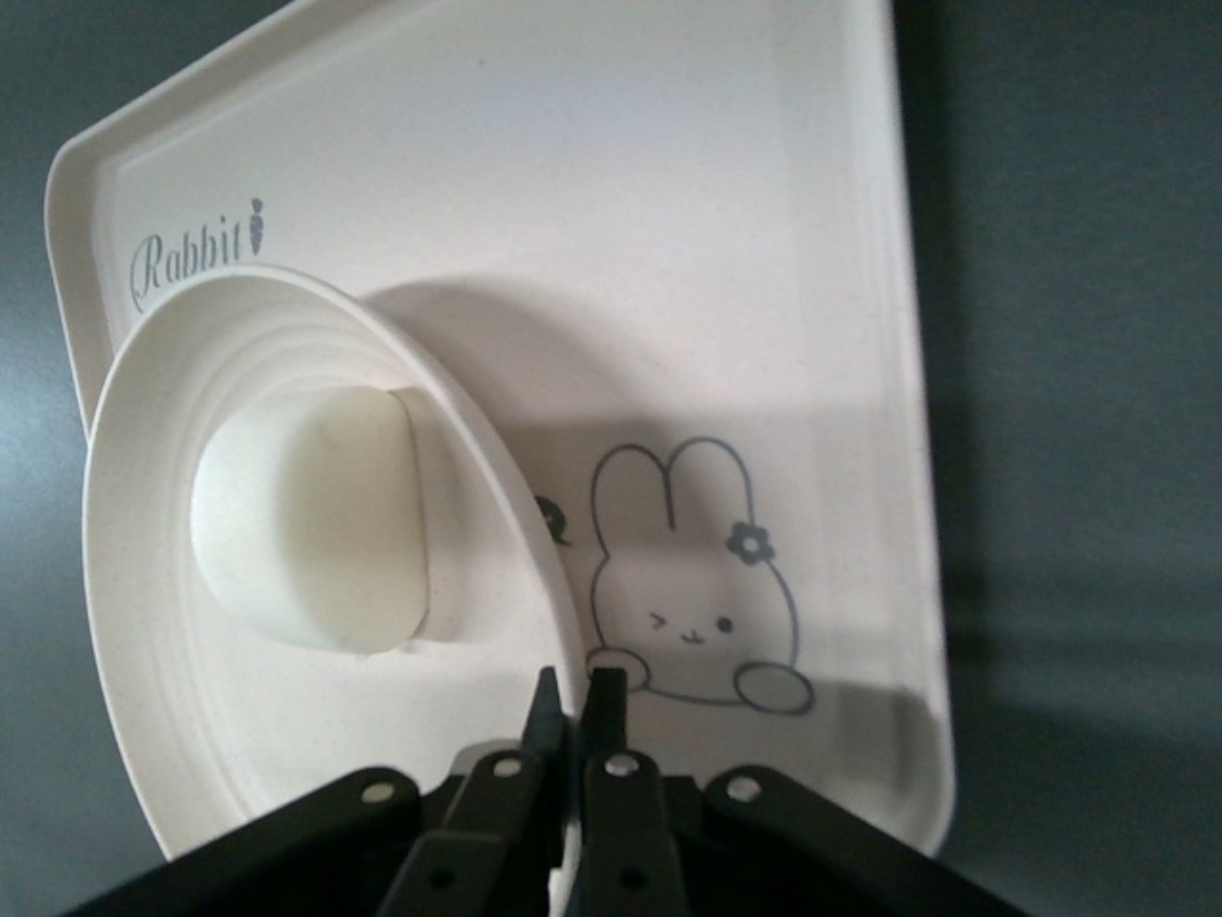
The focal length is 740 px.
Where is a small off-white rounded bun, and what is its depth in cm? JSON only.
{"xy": [308, 511], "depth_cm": 14.9}
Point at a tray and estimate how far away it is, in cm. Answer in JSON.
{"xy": [631, 211], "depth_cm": 16.0}
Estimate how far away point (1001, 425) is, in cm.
13.4
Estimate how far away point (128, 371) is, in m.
0.20
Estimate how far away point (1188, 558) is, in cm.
12.3
